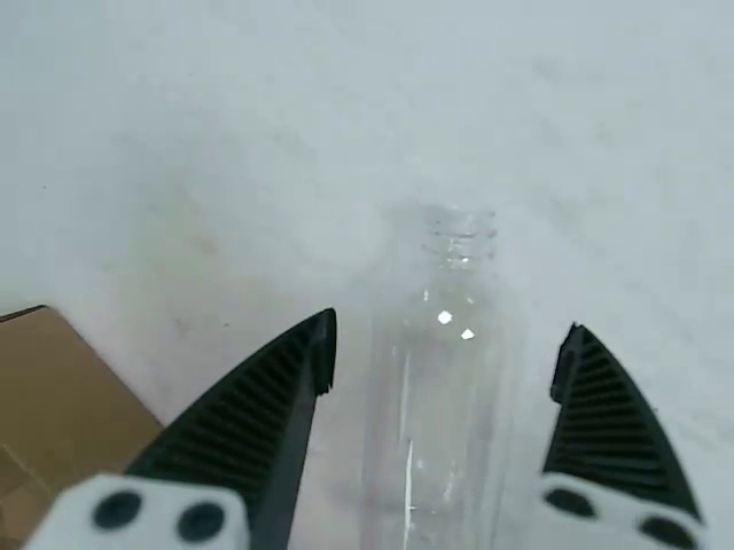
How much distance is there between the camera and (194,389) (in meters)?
0.21

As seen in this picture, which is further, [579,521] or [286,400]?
[286,400]

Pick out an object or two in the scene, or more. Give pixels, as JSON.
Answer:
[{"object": "clear uncapped bottle", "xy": [442, 379]}]

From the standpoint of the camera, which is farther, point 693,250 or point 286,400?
point 693,250

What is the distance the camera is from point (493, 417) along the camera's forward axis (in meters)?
0.18

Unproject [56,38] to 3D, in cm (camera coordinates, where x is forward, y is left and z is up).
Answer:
(19.3, 11.9, 8.9)

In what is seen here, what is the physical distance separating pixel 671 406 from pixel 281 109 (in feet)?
0.52

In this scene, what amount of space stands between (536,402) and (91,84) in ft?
0.65

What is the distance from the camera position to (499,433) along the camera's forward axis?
0.580 feet

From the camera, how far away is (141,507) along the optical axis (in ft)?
0.24

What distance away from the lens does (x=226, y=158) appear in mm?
185

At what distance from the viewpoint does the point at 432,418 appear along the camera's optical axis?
0.596 ft

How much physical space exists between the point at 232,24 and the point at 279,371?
0.13m

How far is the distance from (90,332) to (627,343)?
0.666 ft

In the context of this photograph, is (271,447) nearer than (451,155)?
Yes

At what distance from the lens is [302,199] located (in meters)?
0.18

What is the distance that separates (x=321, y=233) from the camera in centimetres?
18.1

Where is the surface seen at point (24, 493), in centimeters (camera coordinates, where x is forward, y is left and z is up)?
(23.6, 16.2, -10.0)
